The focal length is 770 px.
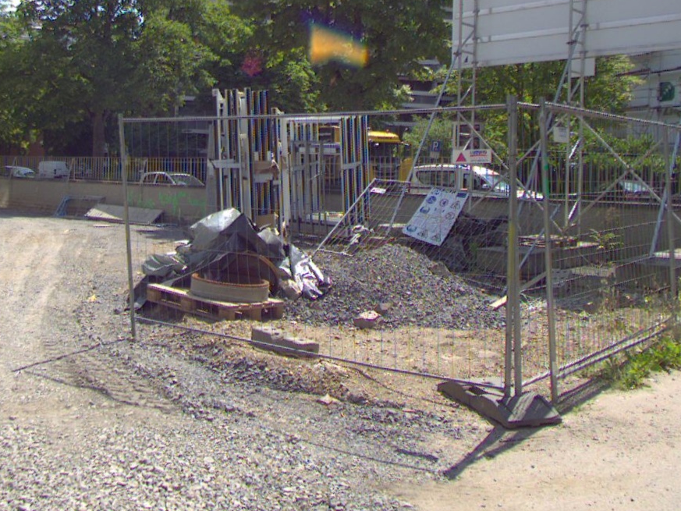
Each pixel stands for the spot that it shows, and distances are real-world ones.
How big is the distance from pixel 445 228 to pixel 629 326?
4.70 metres

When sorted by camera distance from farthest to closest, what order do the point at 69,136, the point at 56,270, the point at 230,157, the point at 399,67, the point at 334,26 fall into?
the point at 69,136
the point at 399,67
the point at 334,26
the point at 56,270
the point at 230,157

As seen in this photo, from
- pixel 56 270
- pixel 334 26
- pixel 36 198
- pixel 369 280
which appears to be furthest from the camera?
pixel 36 198

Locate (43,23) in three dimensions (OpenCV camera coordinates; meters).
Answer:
(-12.30, -9.28, 30.20)

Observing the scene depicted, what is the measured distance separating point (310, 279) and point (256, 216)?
6.44 ft

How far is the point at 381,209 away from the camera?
17.1 meters

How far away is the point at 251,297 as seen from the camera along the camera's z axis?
24.4ft

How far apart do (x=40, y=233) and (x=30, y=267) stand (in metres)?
5.50

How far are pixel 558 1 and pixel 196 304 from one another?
31.3ft

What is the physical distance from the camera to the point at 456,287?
999 centimetres

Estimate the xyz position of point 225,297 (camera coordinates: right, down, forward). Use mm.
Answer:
(-1109, 392, 7376)

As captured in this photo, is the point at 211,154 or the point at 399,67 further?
the point at 399,67

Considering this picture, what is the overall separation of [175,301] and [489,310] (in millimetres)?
3395

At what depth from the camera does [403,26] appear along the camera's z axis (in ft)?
75.3

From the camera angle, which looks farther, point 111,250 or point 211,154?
point 111,250

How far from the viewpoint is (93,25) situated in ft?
92.1

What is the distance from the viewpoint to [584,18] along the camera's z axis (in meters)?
13.9

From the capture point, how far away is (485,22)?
15.0 metres

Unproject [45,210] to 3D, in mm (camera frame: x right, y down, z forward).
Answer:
(-10146, -1438, 25540)

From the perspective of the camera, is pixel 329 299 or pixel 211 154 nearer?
pixel 329 299

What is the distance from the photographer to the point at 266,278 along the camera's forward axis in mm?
8083

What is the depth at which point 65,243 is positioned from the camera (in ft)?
48.5

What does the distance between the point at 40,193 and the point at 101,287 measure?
18045 mm
